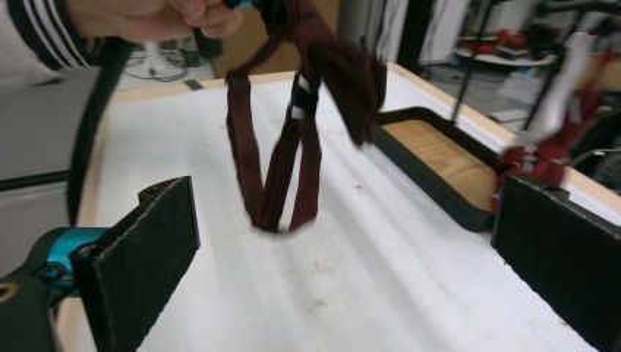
1. distance camera point column 336, row 115
a. 178.3 cm b. 115.0 cm c. 47.9 cm d. 74.2 cm
c
2. From this vantage point, how far off is point column 321, row 232?
a. 29.7 cm b. 18.0 cm c. 10.9 cm
a
3. Looking at this photo, would you say point column 128, row 101 is nearer to the camera than point column 557, row 251?
a. No b. Yes
a
4. Camera-wise, point column 69, row 91 or point column 195, row 291, which is closer?
a. point column 195, row 291 b. point column 69, row 91
a
5. Camera distance of point column 286, row 15?
a. 12.3 cm b. 17.7 cm c. 8.5 cm
b
6. Give the 3D distance separating point column 321, row 232 and point column 128, row 101.
a. 55.9 cm b. 38.4 cm c. 26.3 cm d. 18.1 cm
b
